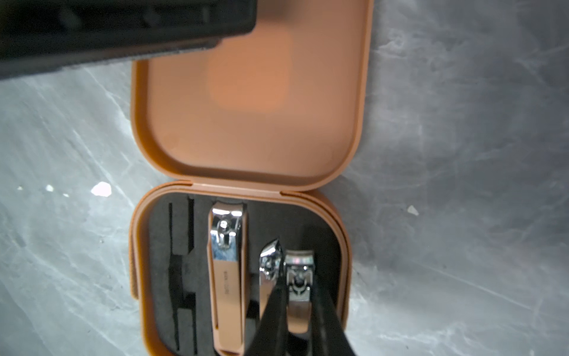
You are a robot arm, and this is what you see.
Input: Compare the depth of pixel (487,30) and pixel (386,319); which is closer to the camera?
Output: Pixel (487,30).
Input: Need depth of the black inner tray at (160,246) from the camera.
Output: 10.7 centimetres.
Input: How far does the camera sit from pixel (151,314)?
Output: 11.3 centimetres.
